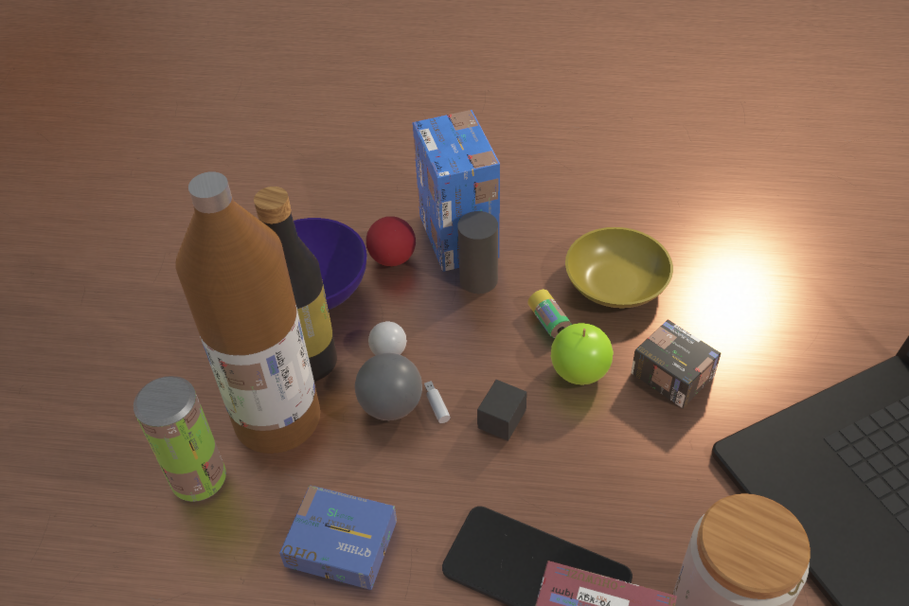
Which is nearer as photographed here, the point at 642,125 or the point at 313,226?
the point at 313,226

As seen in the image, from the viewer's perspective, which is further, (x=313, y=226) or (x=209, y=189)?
(x=313, y=226)

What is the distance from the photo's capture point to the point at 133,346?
40.73 inches

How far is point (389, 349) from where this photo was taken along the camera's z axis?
985 millimetres

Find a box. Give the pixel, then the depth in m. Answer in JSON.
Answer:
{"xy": [675, 363], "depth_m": 0.947}

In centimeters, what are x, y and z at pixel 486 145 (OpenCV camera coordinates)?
(3.4, -16.7, 101.7)

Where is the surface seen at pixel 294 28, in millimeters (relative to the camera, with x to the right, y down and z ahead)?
(-238, -410, 1431)

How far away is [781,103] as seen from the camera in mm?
1277

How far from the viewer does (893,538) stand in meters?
0.847

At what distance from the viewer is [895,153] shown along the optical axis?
3.948 feet

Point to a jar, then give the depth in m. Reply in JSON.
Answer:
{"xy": [744, 556], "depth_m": 0.699}

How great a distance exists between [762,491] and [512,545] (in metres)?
0.237

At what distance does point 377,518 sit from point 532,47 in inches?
31.01

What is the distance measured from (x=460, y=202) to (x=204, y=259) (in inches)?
13.49

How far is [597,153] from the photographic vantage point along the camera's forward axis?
1221 mm

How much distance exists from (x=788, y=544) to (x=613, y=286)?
0.416 meters

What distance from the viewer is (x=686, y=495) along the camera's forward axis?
0.894 meters

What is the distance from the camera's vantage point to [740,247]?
3.622 ft
